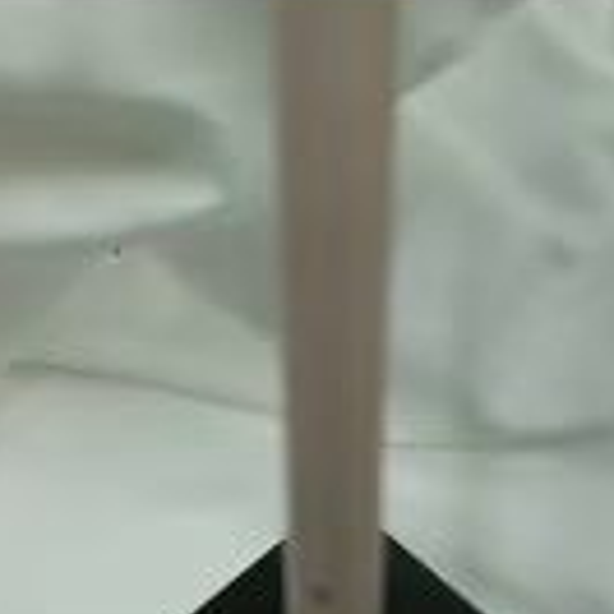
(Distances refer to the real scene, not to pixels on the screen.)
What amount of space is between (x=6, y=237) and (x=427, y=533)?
0.136 meters

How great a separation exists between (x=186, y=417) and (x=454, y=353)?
0.244 feet

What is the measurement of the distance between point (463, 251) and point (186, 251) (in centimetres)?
7.5

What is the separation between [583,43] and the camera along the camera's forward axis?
32.2 centimetres

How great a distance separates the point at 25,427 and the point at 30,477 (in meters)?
0.013

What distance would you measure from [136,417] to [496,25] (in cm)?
14.8

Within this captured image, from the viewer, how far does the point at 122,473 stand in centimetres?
28.6

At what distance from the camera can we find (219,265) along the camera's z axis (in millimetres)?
297

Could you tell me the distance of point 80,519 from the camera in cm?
28.3

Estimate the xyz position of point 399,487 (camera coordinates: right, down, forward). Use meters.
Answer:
(0.025, 0.049, 0.299)

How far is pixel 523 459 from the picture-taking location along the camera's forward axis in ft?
1.005

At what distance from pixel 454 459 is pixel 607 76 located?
118 millimetres

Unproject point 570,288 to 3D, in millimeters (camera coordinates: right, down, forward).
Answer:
(73, -5, 311)

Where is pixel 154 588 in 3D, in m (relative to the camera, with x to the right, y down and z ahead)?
(-0.040, 0.073, 0.284)

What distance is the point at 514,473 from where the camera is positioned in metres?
0.305

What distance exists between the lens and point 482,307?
1.000 feet

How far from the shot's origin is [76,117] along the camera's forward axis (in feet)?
0.954

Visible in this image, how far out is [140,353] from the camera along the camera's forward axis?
29.0cm
